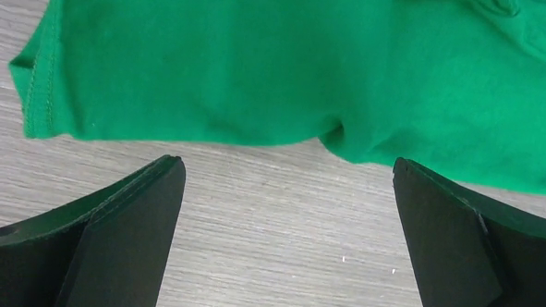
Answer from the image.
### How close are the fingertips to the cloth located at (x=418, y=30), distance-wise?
95 mm

